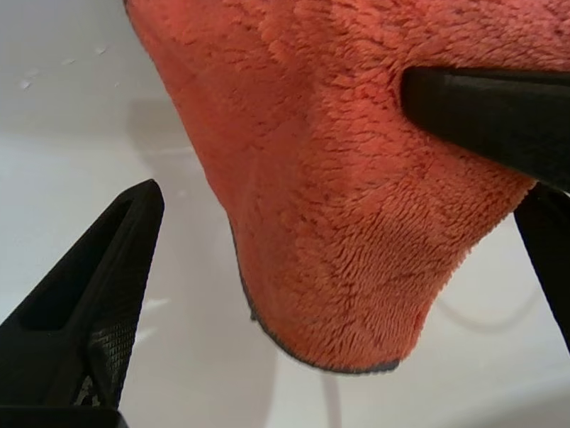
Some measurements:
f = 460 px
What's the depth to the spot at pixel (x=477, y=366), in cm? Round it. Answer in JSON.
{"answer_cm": 32}
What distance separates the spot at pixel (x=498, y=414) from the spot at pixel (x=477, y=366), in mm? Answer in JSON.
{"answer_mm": 33}
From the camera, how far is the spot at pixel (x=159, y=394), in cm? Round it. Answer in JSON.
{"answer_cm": 26}
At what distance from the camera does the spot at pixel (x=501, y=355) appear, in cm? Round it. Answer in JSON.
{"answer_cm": 32}
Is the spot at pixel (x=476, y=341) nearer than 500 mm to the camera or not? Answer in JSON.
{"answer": true}
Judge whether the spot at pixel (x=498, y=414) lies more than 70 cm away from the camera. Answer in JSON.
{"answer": false}
